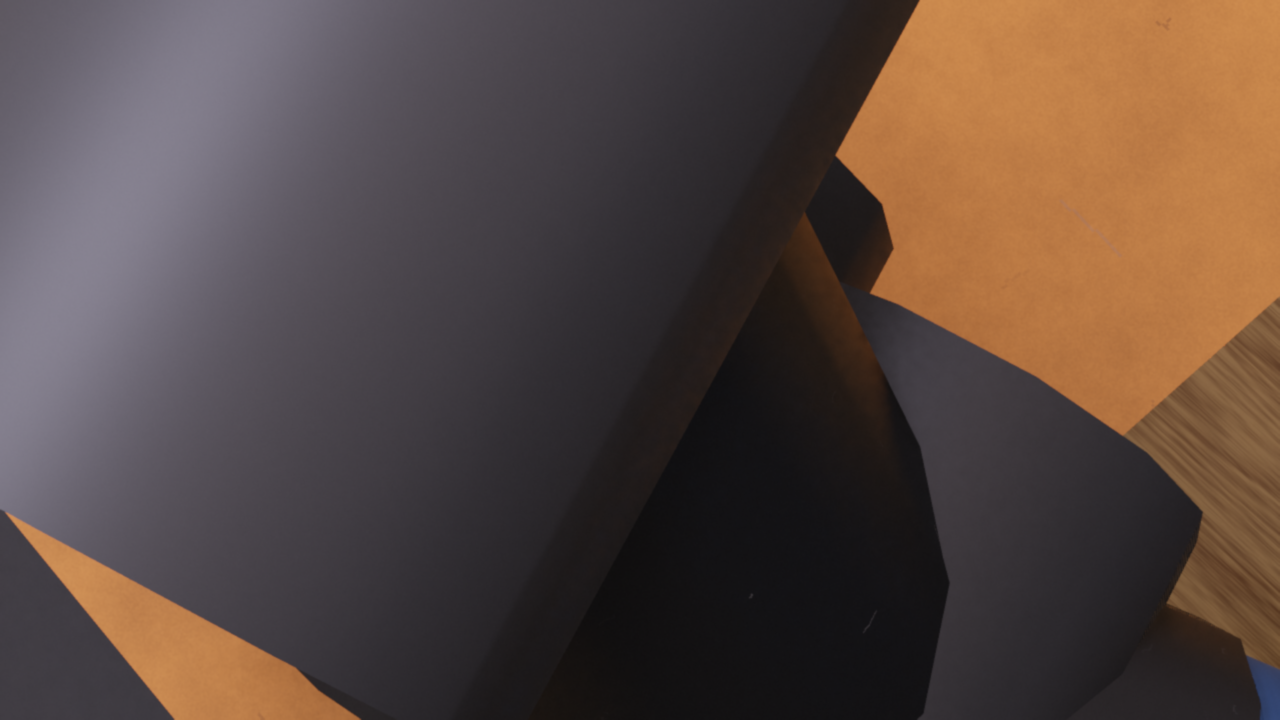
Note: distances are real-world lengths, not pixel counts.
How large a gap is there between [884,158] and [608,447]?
1.069 ft

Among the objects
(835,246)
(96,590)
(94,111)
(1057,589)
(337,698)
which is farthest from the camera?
(96,590)

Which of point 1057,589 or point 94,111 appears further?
point 1057,589

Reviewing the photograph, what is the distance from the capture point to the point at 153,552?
18.9cm

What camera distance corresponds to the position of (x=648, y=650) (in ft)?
0.912

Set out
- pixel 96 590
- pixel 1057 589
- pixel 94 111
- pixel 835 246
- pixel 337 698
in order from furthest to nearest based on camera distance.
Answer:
1. pixel 96 590
2. pixel 337 698
3. pixel 835 246
4. pixel 1057 589
5. pixel 94 111

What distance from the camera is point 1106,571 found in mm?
340

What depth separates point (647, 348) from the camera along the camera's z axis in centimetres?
21.6

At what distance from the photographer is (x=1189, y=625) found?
0.371 metres

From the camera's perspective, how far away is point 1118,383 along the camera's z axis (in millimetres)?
522

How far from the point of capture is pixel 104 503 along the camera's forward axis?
187mm

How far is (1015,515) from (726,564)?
7.5 centimetres

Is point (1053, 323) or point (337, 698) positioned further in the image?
point (1053, 323)

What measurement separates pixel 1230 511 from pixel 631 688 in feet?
3.968

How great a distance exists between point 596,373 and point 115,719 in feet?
1.073

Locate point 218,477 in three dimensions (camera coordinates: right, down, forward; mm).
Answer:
(-37, 10, 191)

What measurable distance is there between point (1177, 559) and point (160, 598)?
255 millimetres

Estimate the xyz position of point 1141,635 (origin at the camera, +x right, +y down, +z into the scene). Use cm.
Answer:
(8.1, 4.5, 35.3)

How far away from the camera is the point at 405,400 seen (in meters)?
0.197

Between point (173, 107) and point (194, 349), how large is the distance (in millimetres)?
22

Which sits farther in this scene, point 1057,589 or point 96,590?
point 96,590

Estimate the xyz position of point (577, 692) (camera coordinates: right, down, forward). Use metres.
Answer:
(-0.008, 0.043, 0.283)

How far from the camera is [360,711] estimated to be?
47.5cm
